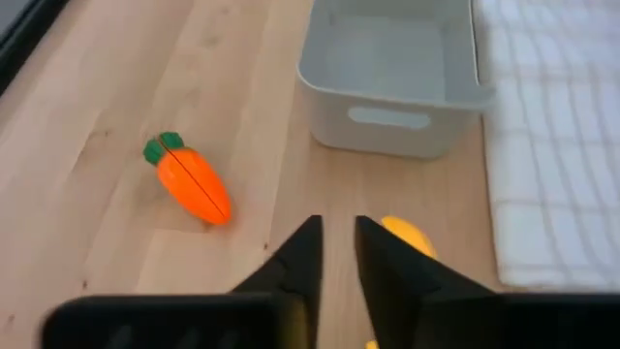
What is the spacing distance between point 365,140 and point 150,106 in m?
0.219

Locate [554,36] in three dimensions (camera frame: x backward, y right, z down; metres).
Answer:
(-0.314, 0.245, -0.143)

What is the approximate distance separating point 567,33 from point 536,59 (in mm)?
62

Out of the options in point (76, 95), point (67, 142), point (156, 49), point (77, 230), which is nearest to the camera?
point (77, 230)

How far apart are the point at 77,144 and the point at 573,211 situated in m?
0.438

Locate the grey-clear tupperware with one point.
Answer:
[393,79]

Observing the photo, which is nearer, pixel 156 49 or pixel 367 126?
pixel 367 126

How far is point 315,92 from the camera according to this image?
0.215m

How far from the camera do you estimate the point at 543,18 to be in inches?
13.03

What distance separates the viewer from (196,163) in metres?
0.246

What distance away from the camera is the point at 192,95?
321mm

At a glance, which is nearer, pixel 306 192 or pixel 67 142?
pixel 306 192

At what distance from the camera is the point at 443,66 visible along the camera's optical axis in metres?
0.321

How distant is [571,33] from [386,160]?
0.796 feet

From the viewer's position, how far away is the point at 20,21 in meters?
0.352

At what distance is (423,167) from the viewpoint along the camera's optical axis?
276mm

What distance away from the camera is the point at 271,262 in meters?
0.071

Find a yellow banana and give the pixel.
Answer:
(407, 236)

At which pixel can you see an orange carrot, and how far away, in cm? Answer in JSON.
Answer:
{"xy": [189, 181], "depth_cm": 23.6}

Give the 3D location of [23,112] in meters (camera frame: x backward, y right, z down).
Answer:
(-0.316, -0.295, -0.066)
